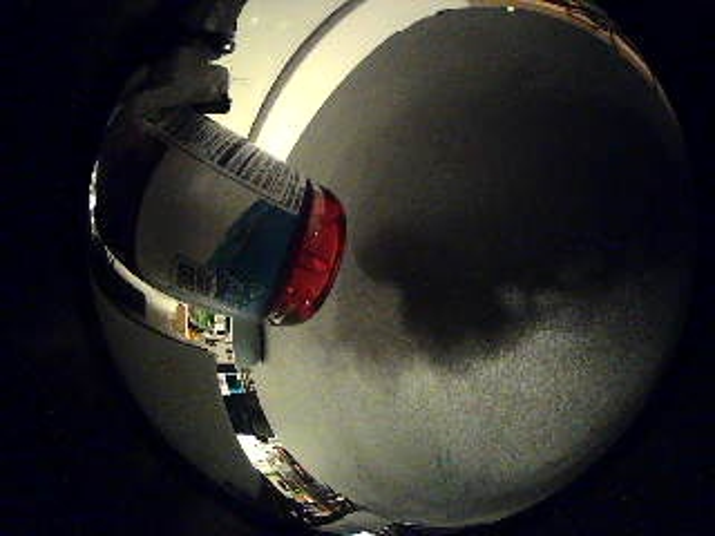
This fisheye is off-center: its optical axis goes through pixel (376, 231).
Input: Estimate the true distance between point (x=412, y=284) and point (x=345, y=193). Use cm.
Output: 10.0
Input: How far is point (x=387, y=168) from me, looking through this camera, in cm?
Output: 11.3
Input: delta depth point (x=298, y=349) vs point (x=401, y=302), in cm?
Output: 6.3
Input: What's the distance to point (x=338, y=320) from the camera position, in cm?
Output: 10.8
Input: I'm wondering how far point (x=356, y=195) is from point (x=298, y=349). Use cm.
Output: 16.9
